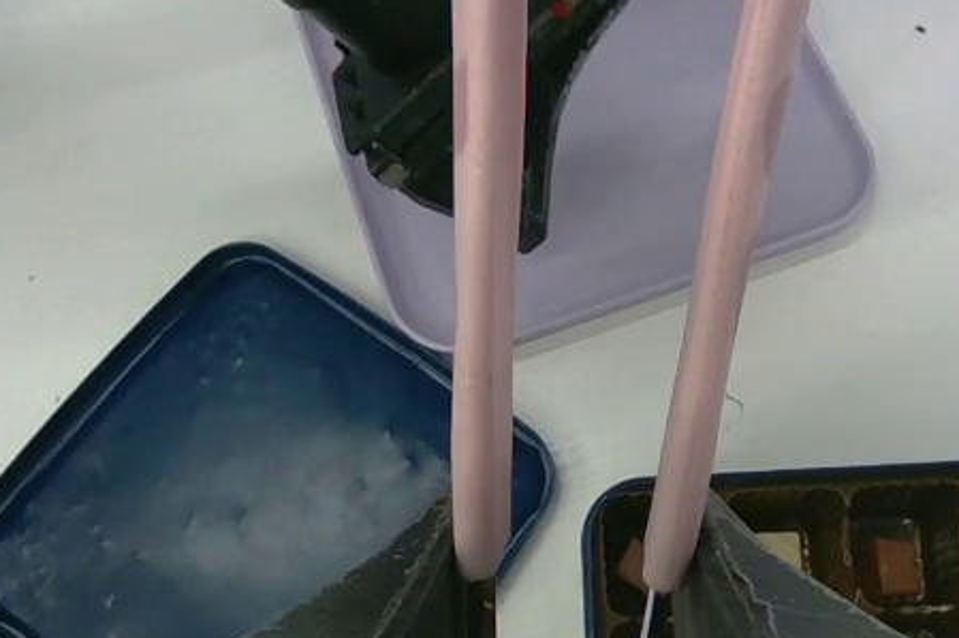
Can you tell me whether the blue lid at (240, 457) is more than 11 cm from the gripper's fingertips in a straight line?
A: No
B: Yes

B

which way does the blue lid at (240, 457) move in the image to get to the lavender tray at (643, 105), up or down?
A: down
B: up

B

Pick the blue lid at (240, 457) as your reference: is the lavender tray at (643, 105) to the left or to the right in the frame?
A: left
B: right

B

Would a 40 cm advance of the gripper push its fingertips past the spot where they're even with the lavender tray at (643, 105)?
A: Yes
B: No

A

